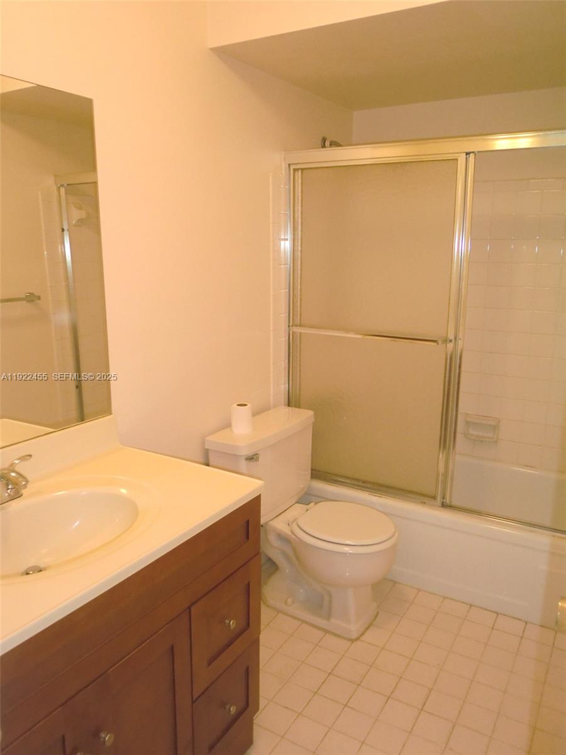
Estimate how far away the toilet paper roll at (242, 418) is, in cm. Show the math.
Endpoints: (241, 402), (241, 435)
Actual size ≈ 13.0 cm
Apparent size = 435 - 402 = 33 px
Focal length ≈ 570 px
Distance = focal length × actual size / apparent size = 570 × 13.0 / 33 = 224.5 cm
